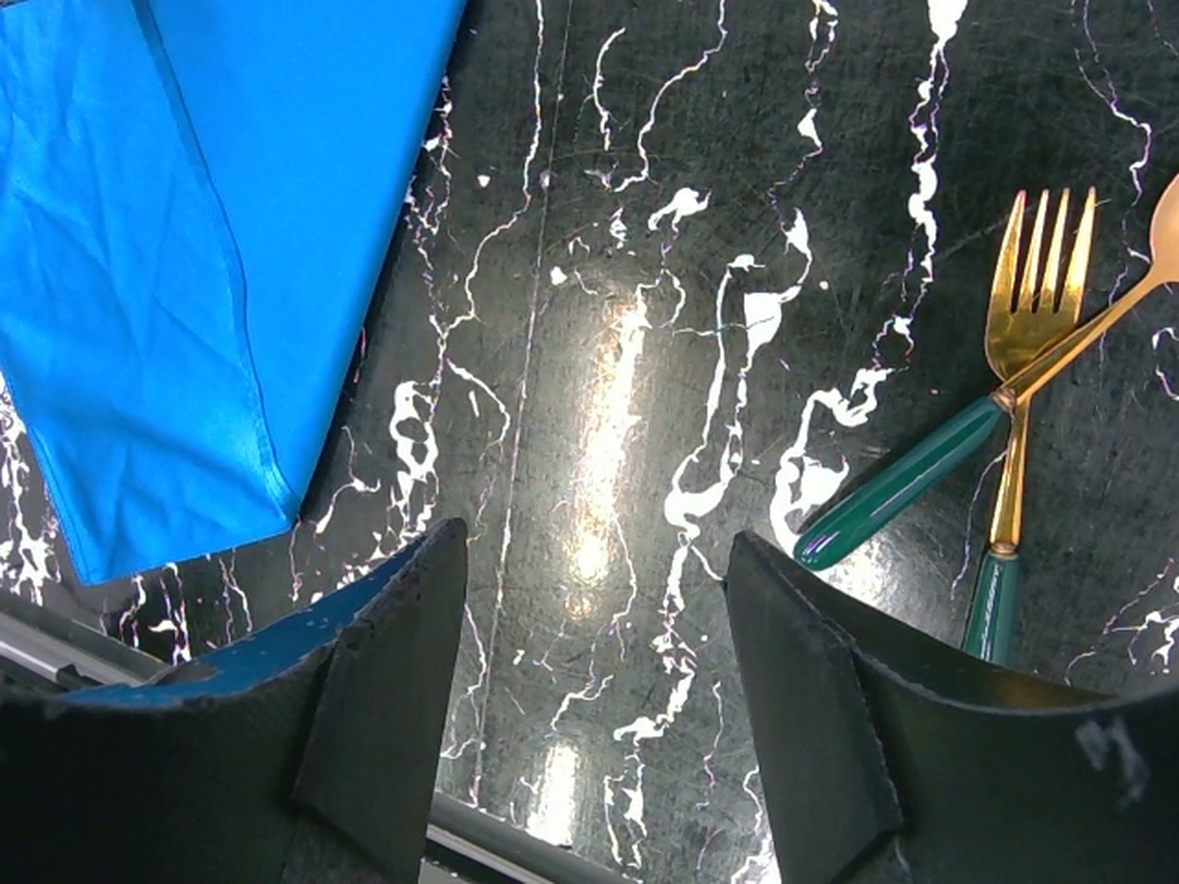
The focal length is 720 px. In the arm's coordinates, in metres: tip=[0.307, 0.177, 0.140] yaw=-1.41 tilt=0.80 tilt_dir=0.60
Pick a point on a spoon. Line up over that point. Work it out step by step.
Spoon: pixel (861, 514)
Where the gripper would land: (733, 450)
Offset right in the picture ≈ 0.046 m
Offset up in the picture ≈ -0.018 m
Picture right, in the arm's axes = (cos(yaw), sin(yaw)) = (cos(-1.41), sin(-1.41)) = (0.160, -0.987)
Picture up, in the arm's axes = (-sin(yaw), cos(yaw)) = (0.987, 0.160)
Move = offset right × picture right + offset up × picture up = 0.046 × (0.160, -0.987) + (-0.018) × (0.987, 0.160) = (-0.010, -0.048) m
Goal = tip + move = (0.307, 0.177) + (-0.010, -0.048) = (0.297, 0.129) m
Length of the move = √((-0.010)² + (-0.048)²) = 0.049 m
Already lined up (within 0.02 m)? 0.049 ≥ 0.02, so no
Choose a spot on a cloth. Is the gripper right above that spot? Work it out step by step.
Cloth: pixel (207, 155)
Where the gripper would land: (733, 450)
Offset right in the picture ≈ -0.246 m
Offset up in the picture ≈ 0.126 m
Picture right, in the arm's axes = (cos(yaw), sin(yaw)) = (cos(-1.41), sin(-1.41)) = (0.160, -0.987)
Picture up, in the arm's axes = (-sin(yaw), cos(yaw)) = (0.987, 0.160)
Move = offset right × picture right + offset up × picture up = -0.246 × (0.160, -0.987) + 0.126 × (0.987, 0.160) = (0.085, 0.263) m
Goal = tip + move = (0.307, 0.177) + (0.085, 0.263) = (0.392, 0.440) m
Length of the move = √(0.085² + 0.263²) = 0.276 m
Lined up (within 0.02 m)? 0.276 ≥ 0.02, so no
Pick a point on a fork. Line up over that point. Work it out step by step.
Fork: pixel (1021, 326)
Where the gripper would land: (733, 450)
Offset right in the picture ≈ 0.089 m
Offset up in the picture ≈ 0.044 m
Picture right, in the arm's axes = (cos(yaw), sin(yaw)) = (cos(-1.41), sin(-1.41)) = (0.160, -0.987)
Picture up, in the arm's axes = (-sin(yaw), cos(yaw)) = (0.987, 0.160)
Move = offset right × picture right + offset up × picture up = 0.089 × (0.160, -0.987) + 0.044 × (0.987, 0.160) = (0.058, -0.081) m
Goal = tip + move = (0.307, 0.177) + (0.058, -0.081) = (0.365, 0.096) m
Length of the move = √(0.058² + (-0.081)²) = 0.100 m
Already lined up (within 0.02 m)? 0.100 ≥ 0.02, so no
